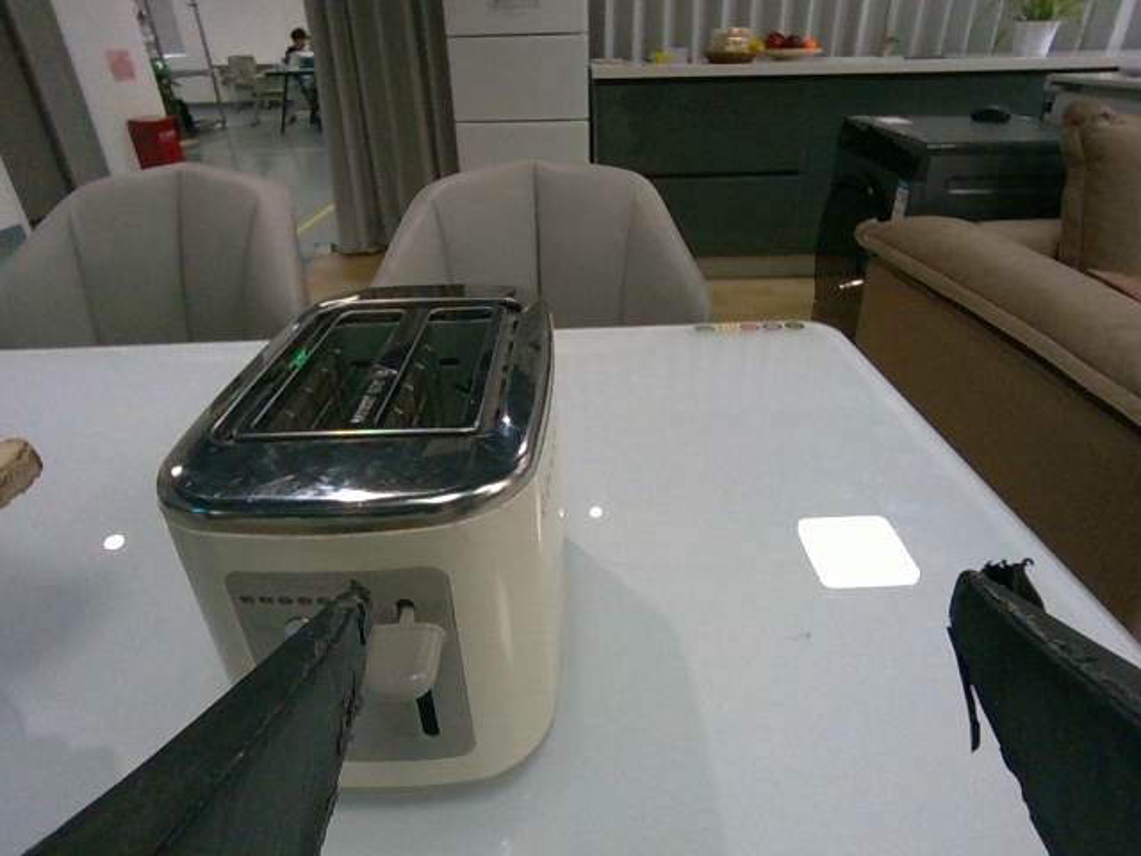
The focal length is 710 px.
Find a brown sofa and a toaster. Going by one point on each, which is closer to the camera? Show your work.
Brown sofa: pixel (999, 304), depth ≈ 121.2 cm
Toaster: pixel (377, 518), depth ≈ 24.6 cm
Depths: 24.6 < 121.2
Closer to the camera: toaster
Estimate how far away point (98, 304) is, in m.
1.063
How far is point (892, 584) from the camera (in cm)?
48.0
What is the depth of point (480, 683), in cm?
28.9
